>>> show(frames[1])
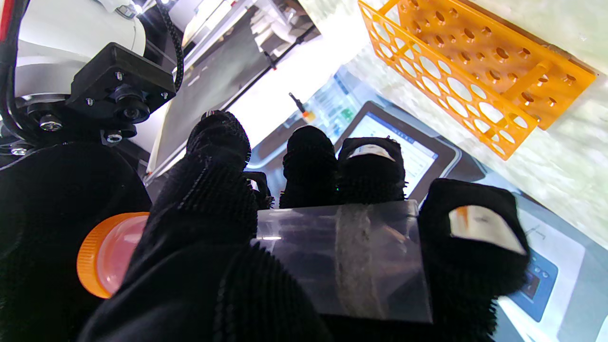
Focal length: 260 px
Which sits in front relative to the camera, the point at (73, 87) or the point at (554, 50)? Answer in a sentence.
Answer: The point at (73, 87) is closer.
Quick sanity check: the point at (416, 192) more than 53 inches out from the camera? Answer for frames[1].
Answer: No.
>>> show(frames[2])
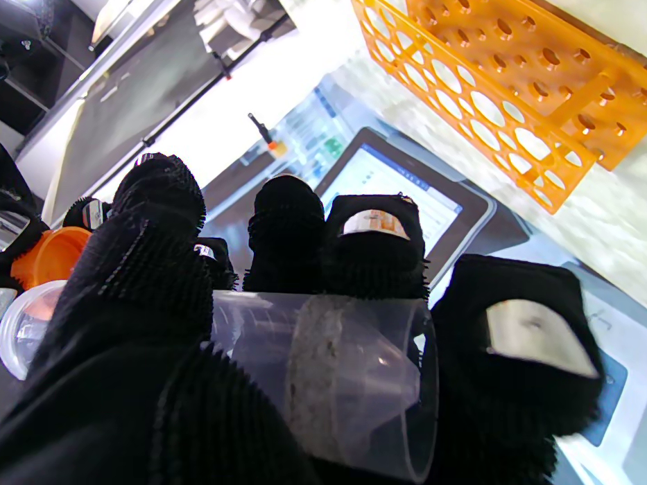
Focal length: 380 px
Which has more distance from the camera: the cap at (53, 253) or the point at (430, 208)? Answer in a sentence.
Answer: I think the point at (430, 208).
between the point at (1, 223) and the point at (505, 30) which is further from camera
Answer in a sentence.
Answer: The point at (505, 30) is the farther one.
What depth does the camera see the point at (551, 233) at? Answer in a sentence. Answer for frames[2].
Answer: The camera is 20.1 inches from the point at (551, 233).
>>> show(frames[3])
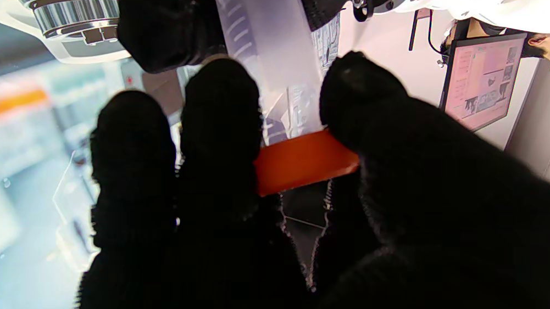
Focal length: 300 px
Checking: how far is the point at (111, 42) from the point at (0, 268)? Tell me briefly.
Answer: Around 20.8 inches, point to point.
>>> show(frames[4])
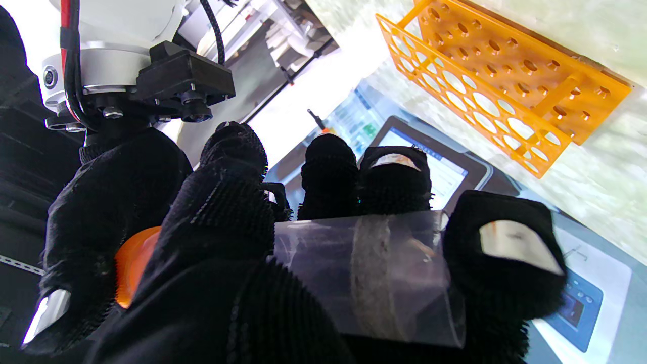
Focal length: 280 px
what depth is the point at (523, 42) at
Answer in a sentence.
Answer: The point at (523, 42) sits about 8.6 inches away.
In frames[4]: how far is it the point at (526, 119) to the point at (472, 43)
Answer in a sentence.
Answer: They're about 4.6 inches apart.
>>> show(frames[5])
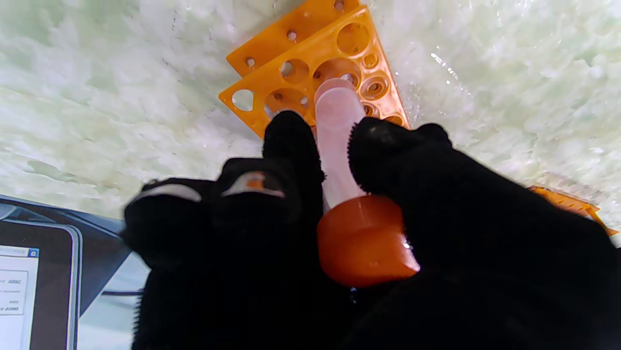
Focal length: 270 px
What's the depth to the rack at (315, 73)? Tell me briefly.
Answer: 6.4 inches.
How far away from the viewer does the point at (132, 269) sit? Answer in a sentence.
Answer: It's about 17.4 inches away.
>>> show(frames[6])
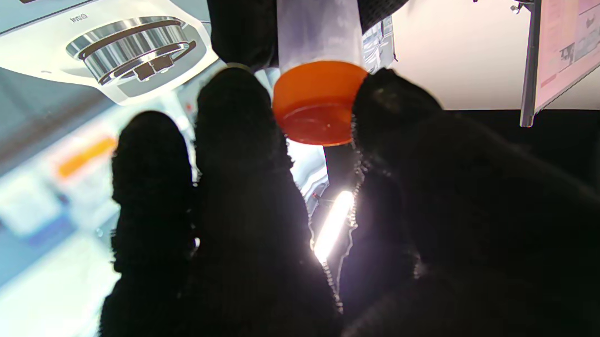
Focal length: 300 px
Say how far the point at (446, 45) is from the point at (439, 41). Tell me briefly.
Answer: roughly 3.3 inches
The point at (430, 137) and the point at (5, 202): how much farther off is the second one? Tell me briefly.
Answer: Roughly 15.1 inches farther from the camera.
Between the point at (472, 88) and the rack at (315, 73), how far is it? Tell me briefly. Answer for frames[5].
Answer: Looks like 6.6 inches.
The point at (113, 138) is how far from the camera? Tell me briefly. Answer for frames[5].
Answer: About 9.8 inches.
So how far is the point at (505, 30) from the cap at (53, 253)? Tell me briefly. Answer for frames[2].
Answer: 11.7 inches
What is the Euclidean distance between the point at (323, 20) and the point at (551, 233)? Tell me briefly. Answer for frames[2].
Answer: Around 18.3 inches.
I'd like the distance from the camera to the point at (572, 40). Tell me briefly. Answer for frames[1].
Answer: Around 6.8 inches.
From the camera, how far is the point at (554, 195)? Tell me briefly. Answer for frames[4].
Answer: Estimated at 16.4 inches.
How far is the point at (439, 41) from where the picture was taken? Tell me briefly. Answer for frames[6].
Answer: Estimated at 125.2 inches.
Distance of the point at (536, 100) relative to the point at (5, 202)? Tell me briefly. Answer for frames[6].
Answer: approx 44.3 inches
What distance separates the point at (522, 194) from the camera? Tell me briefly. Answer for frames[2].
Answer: Close to 19.2 inches.
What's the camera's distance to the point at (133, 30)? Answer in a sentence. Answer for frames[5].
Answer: The point at (133, 30) sits about 7.0 inches away.
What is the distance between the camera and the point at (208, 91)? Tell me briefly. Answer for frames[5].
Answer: About 8.7 inches.
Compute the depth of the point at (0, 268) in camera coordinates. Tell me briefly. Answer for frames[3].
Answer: 20.9 inches.
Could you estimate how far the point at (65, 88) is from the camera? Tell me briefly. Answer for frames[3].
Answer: About 23.9 inches.
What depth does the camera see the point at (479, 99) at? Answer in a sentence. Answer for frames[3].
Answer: It's about 36.2 inches away.
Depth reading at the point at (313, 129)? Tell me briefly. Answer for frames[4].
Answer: 46.0 inches or so.
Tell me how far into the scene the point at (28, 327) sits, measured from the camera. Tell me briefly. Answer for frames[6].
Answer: Estimated at 18.7 inches.
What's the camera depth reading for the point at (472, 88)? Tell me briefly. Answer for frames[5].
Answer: Around 9.5 inches.
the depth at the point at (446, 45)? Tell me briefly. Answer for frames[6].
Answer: Close to 124.6 inches.
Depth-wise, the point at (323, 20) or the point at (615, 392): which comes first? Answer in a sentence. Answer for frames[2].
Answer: The point at (615, 392) is nearer the lens.
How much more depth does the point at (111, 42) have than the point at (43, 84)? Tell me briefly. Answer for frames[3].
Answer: 5.8 inches, approximately.
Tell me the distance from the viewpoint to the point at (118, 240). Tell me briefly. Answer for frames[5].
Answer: 17.7 inches from the camera.
